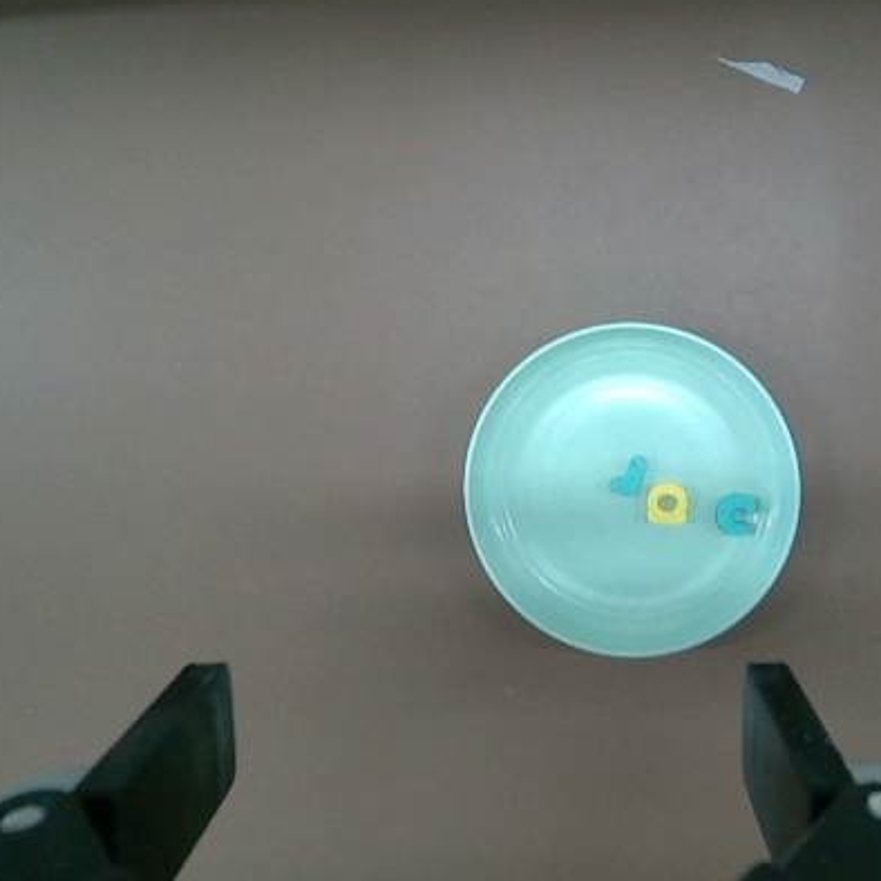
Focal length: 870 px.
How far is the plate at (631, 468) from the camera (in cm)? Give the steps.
True size ~ 19.6 cm
Edge pixels: (466, 490), (799, 490)
Size in pixels = 799 - 466 = 333 px
Depth = focal length * true size / size in pixels = 870 * 19.6 / 333 = 51.2 cm
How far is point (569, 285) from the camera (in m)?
0.542
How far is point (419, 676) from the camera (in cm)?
54.8
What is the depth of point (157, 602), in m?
0.568
